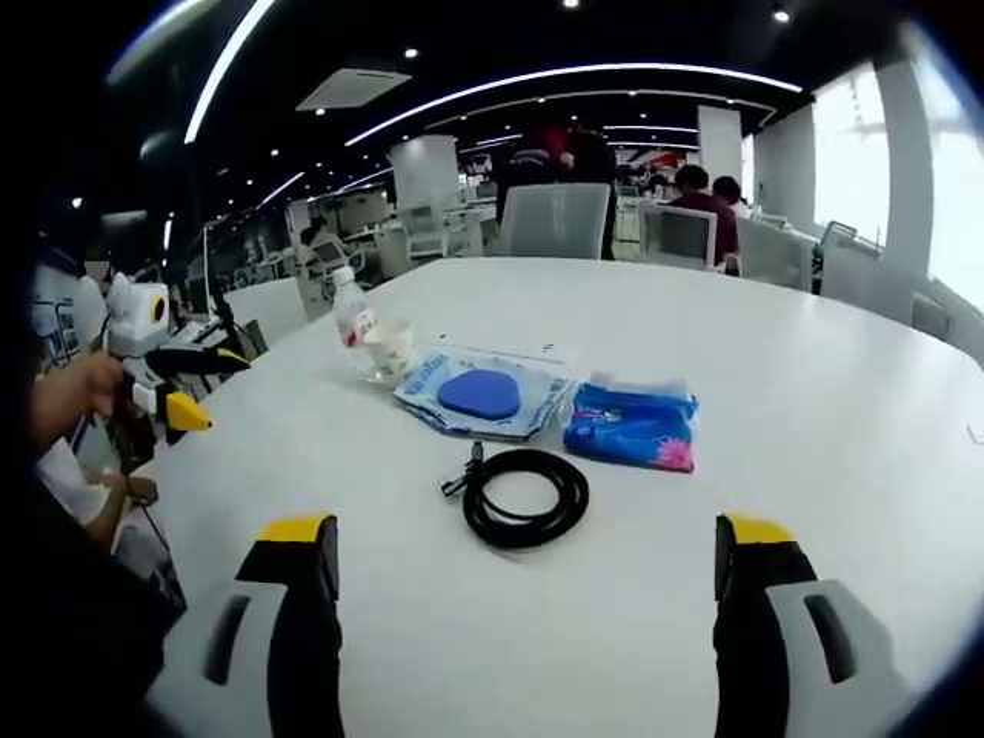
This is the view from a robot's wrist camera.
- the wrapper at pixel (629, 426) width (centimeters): 7.9
